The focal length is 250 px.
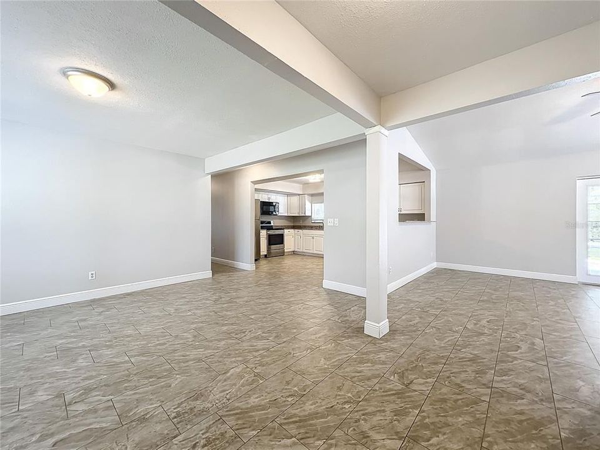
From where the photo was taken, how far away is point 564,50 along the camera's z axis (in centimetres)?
170

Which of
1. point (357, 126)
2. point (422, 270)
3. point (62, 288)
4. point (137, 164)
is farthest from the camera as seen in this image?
point (422, 270)

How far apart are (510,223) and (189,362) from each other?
6.20 meters

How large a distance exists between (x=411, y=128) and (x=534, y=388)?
4.04 meters

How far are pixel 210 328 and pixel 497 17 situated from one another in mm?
3515

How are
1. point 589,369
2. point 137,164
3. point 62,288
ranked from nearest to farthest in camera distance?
point 589,369, point 62,288, point 137,164

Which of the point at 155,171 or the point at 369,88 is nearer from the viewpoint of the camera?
the point at 369,88

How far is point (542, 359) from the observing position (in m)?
2.13

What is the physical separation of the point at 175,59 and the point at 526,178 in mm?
6228

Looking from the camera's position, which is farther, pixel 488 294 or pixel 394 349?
pixel 488 294

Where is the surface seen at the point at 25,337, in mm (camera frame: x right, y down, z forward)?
(-2787, 1147, 2558)

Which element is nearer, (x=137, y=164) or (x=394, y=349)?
(x=394, y=349)

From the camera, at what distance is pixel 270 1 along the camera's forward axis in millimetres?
1436

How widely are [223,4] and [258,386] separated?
2272 millimetres

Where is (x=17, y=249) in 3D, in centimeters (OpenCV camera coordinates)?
(-367, 31, 326)

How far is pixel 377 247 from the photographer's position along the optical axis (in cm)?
257

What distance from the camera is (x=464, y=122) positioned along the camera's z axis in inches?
165

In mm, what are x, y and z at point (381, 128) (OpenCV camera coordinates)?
(841, -995, 2582)

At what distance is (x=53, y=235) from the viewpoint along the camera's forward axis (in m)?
3.54

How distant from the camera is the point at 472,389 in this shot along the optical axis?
175 centimetres

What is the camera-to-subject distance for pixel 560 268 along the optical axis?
464 cm

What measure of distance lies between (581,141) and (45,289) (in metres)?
8.57

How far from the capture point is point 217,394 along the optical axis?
67.7 inches
